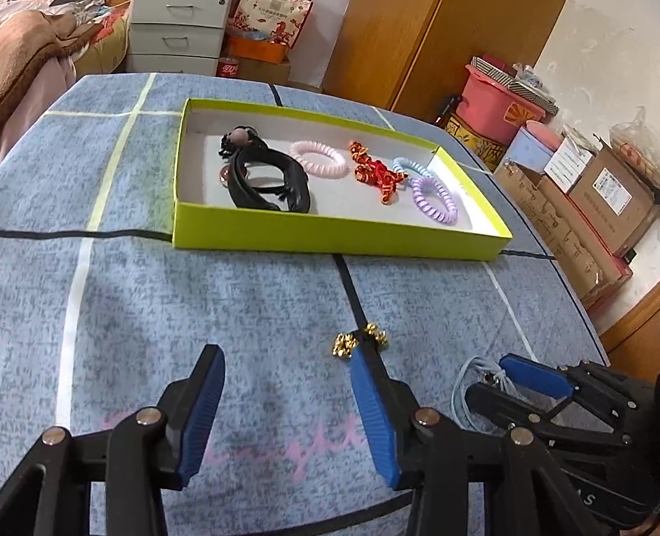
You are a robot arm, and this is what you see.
- distance from the spot at pixel [145, 456] to the spot at pixel [157, 331]?
[1] 0.033 m
[2] 0.020 m
[3] 0.056 m
[4] 0.096 m
- [4]
- Estimate how far the spot at pixel [90, 91] lies from the spot at pixel [118, 228] in the physical scene.
[1] 0.094 m
[2] 0.234 m
[3] 0.148 m
[4] 0.369 m
- [2]
- Can you measure the spot at pixel [118, 210] to the spot at pixel [431, 328]?
[1] 0.437 m
[2] 0.105 m
[3] 0.214 m
[4] 0.052 m
- [3]
- Is it the case that the spot at pixel [329, 496] is closer to the camera than the spot at pixel [90, 91]?
[1] No
[2] Yes
- [2]
- Is the spot at pixel [118, 228] or the spot at pixel [145, 456] the nearer one?
[1] the spot at pixel [118, 228]
[2] the spot at pixel [145, 456]
- [2]
- please estimate depth for the spot at pixel [157, 331]
[1] 0.141 m
[2] 0.082 m
- [1]
- is the spot at pixel [431, 328] closer than 0.1 m to the camera
[1] No
[2] Yes
- [1]
